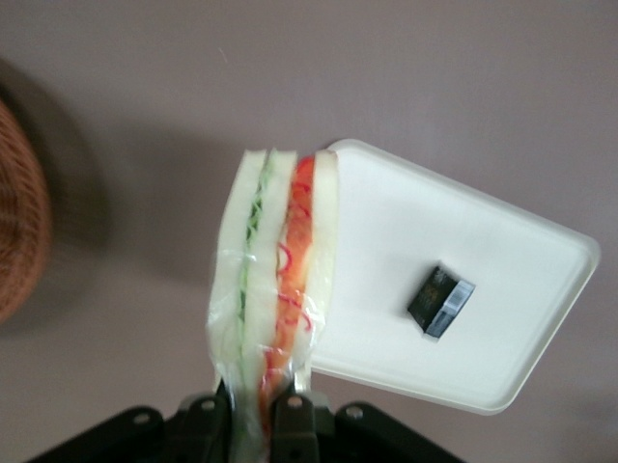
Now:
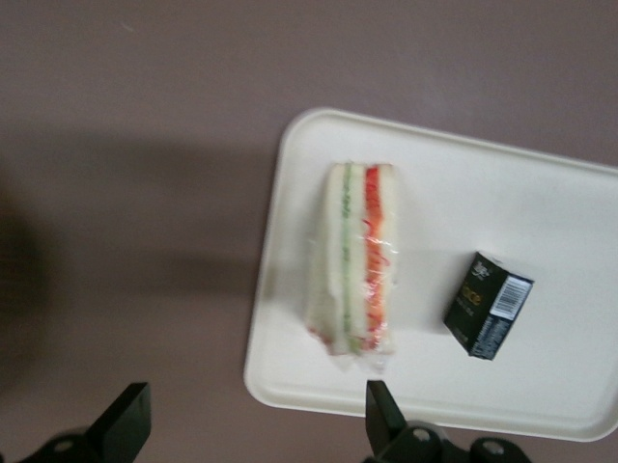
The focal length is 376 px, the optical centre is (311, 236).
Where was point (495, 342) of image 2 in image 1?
[443, 326]
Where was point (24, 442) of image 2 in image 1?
[59, 365]
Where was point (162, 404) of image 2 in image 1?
[180, 348]
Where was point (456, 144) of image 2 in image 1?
[438, 181]
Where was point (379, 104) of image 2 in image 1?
[390, 144]
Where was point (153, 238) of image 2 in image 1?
[202, 215]
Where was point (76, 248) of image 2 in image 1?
[139, 213]
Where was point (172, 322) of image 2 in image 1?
[203, 283]
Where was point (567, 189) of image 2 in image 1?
[506, 226]
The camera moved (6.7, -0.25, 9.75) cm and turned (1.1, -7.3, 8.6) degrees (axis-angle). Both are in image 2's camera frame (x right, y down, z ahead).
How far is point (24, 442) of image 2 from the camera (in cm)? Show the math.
Match in image 1: (59, 365)
Lens distortion: small
Corrected for the turn = (59, 365) rotated by (-1.1, 7.3, -8.6) degrees = (142, 395)
Shift in x = 142 − 24 = 118 px
Pixels from centre = 142 − 311 = -169 px
Depth = (focal length × move right − pixels from centre × move ahead) / shift = (376 × 6.7 − (-169) × 9.75) / 118 = (2519.2 − (-1647.75)) / 118 = 4166.95 / 118 = 35.3 cm
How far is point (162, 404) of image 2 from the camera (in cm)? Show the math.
Match in image 1: (180, 348)
Lens distortion: small
Corrected for the turn = (180, 348) rotated by (-1.1, 7.3, -8.6) degrees = (249, 367)
Shift in x = 249 − 162 = 87 px
Pixels from centre = 249 − 311 = -62 px
Depth = (focal length × move right − pixels from centre × move ahead) / shift = (376 × 6.7 − (-62) × 9.75) / 87 = (2519.2 − (-604.5)) / 87 = 3123.7 / 87 = 35.9 cm
